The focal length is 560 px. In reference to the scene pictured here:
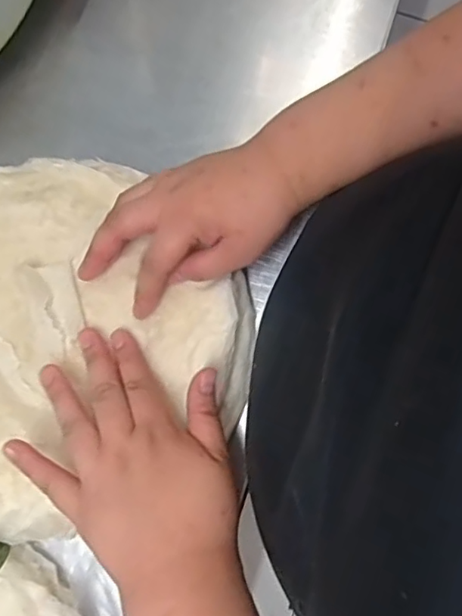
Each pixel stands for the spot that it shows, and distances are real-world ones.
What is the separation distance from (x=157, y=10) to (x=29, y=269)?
24.1 centimetres

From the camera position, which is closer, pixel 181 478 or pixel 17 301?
pixel 181 478

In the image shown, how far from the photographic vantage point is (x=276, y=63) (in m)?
0.44

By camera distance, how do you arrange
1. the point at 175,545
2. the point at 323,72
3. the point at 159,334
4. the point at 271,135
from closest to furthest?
the point at 175,545, the point at 271,135, the point at 159,334, the point at 323,72

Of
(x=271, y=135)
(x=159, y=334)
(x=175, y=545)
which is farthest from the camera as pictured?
(x=159, y=334)

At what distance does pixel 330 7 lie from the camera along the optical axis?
1.453ft

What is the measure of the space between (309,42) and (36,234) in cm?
26.5

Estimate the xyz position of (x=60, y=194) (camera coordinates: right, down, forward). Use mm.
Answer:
(-123, -84, 411)

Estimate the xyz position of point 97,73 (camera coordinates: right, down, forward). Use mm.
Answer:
(-111, -195, 456)

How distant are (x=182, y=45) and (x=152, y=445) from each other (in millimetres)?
318

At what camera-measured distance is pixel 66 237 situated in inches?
16.16

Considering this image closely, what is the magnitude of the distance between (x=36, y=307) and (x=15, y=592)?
18.3 centimetres

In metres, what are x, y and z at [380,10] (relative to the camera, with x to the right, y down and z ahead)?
(0.124, -0.248, 0.436)

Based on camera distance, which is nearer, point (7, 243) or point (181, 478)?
point (181, 478)

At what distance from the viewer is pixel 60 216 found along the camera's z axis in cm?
41.1

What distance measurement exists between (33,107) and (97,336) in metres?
0.21

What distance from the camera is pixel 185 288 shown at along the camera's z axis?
0.40 meters

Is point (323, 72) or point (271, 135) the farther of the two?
point (323, 72)

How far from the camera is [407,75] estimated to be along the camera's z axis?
31.7cm

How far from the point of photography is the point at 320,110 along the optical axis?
1.127 feet

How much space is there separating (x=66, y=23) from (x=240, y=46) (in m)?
0.15

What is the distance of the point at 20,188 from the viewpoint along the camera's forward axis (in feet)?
1.36

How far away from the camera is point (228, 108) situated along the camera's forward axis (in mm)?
447
